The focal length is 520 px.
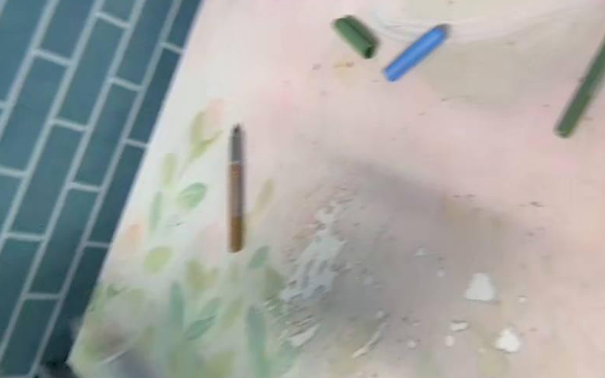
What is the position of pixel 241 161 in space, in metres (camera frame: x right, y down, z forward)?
(-0.053, -0.027, 0.556)

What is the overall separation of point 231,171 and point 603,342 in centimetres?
37.2

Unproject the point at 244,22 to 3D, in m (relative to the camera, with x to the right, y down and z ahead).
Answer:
(-0.061, -0.176, 0.611)

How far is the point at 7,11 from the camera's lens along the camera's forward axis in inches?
25.08

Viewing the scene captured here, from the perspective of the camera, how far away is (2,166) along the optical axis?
67.7 centimetres

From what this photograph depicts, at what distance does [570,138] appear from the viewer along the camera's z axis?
302 mm

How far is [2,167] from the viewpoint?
26.69 inches

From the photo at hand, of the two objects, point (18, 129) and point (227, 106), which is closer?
point (227, 106)

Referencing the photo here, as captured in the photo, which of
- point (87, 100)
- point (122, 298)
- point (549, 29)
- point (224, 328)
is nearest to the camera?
point (549, 29)

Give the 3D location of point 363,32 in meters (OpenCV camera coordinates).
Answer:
(0.056, -0.131, 0.459)

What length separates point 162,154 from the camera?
67.4 cm

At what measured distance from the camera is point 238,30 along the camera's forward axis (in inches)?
24.31

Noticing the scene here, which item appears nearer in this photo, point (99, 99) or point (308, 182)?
point (308, 182)

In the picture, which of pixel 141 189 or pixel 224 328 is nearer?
pixel 224 328

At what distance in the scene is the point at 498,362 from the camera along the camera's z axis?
1.038 ft

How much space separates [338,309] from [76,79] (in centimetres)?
44.5

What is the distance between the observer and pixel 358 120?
1.468ft

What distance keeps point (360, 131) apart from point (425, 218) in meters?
0.10

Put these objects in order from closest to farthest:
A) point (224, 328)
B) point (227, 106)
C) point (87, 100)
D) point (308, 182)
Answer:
point (308, 182), point (224, 328), point (227, 106), point (87, 100)

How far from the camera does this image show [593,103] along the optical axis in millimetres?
294

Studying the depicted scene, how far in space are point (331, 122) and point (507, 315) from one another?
226 mm

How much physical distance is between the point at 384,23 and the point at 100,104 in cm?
40.8

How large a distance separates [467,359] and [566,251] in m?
0.09
